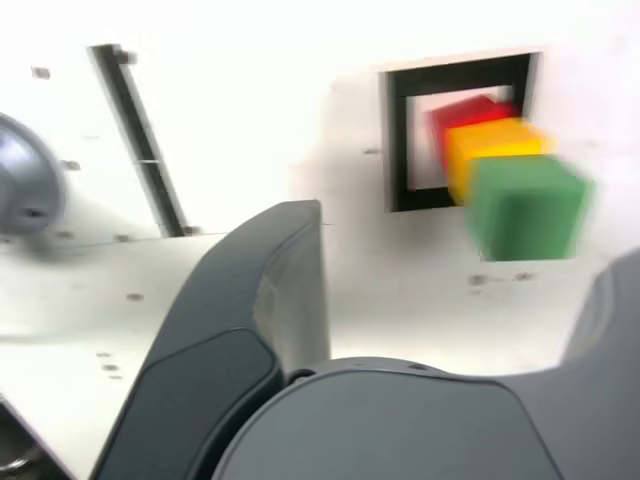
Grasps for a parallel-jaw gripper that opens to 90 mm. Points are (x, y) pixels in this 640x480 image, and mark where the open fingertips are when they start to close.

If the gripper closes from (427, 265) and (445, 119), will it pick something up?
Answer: No

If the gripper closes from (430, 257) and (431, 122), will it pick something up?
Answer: No

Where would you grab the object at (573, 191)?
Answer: [[432, 206], [600, 184]]

